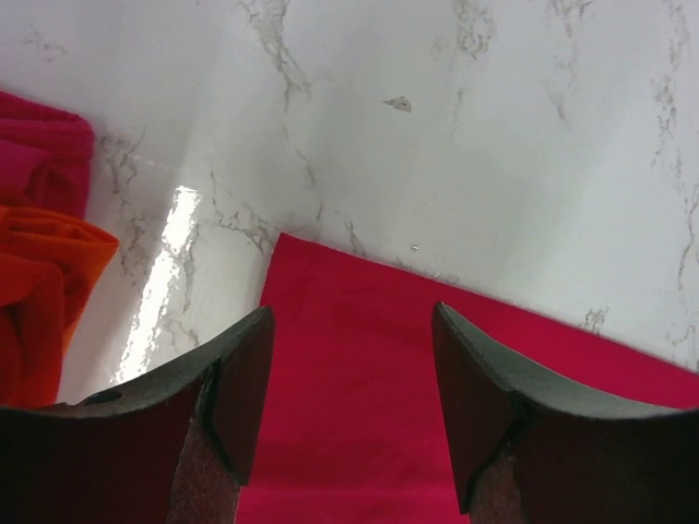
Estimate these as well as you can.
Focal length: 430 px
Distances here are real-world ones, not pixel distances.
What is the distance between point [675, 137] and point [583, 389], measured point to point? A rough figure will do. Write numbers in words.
seven inches
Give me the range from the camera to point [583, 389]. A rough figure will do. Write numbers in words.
three inches
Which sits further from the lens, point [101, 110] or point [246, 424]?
point [101, 110]
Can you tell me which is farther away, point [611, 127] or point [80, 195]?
point [611, 127]
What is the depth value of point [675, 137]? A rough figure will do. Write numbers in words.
eight inches
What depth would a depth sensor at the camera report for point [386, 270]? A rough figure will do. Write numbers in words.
eight inches
